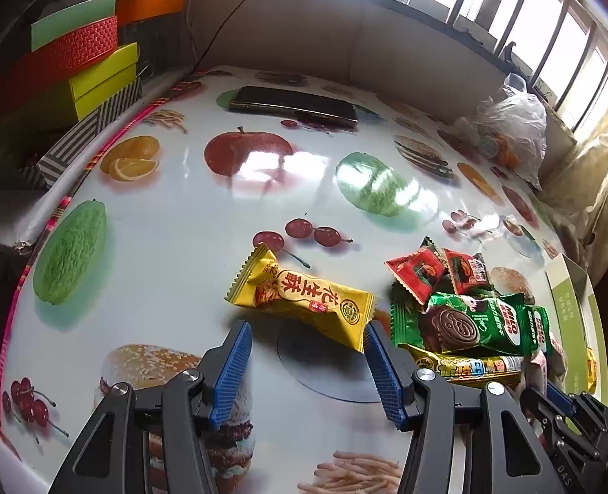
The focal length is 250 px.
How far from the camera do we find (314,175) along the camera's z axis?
21.3 cm

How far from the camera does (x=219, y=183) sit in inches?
7.33

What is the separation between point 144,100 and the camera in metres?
0.271

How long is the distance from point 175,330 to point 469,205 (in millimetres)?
312

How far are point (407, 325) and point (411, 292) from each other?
0.021m

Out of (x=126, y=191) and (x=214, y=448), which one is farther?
(x=126, y=191)

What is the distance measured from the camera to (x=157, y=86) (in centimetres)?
30.2

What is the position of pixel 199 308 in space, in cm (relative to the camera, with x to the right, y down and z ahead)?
(-5.9, 3.4, 12.9)

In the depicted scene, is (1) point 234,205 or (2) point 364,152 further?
(2) point 364,152

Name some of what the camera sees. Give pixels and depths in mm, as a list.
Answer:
- yellow peanut-candy packet (302, 298): 125 mm
- dark phone (294, 104): 281 mm

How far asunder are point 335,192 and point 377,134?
0.497 feet

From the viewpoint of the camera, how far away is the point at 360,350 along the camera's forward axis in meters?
0.122

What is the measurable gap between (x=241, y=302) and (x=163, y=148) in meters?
0.178

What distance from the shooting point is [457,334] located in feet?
0.426

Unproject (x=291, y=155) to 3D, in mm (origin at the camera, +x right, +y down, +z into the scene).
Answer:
(-11, -86, 224)

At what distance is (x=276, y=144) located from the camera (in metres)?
0.232

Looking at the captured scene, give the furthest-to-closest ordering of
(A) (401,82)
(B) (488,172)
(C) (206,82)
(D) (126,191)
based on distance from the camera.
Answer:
(A) (401,82) → (B) (488,172) → (C) (206,82) → (D) (126,191)

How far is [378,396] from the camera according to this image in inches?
4.65
